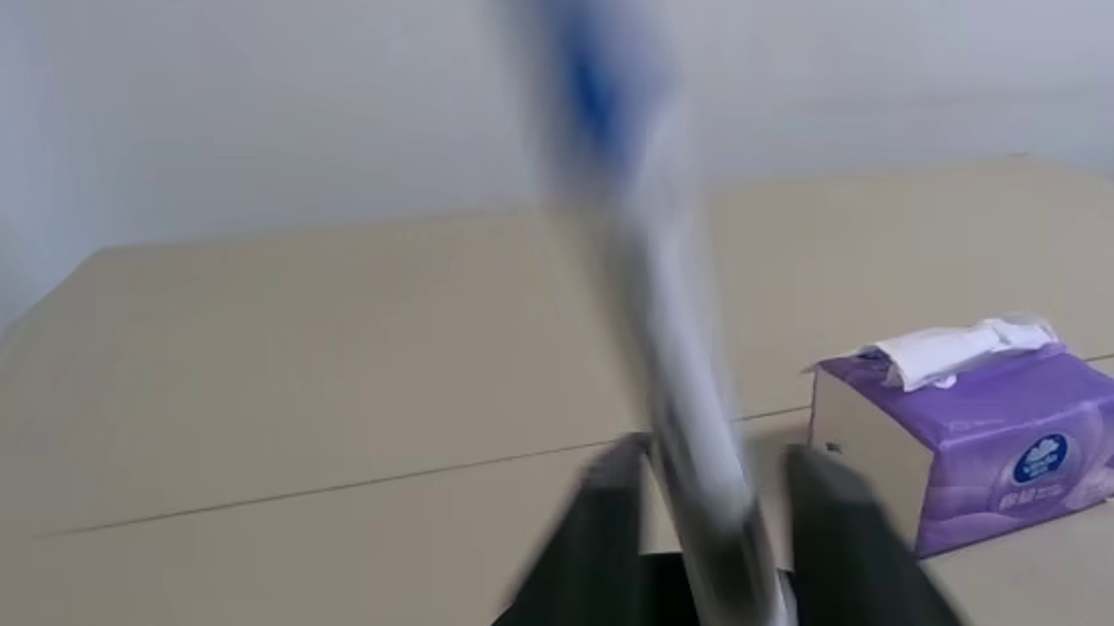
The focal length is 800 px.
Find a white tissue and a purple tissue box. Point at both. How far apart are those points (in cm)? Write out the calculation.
White tissue: pixel (931, 356), depth ≈ 35.9 cm
Purple tissue box: pixel (1006, 451), depth ≈ 33.8 cm
Gap in the image plane ≈ 4.9 cm
Depth gap = 35.9 − 33.8 = 2.1 cm
Total distance = √(gap in the image plane² + depth gap²) = √(4.9² + 2.1²) = 5.3 cm
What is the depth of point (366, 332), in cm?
61.6
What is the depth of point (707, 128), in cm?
125.8
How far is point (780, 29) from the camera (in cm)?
123.6
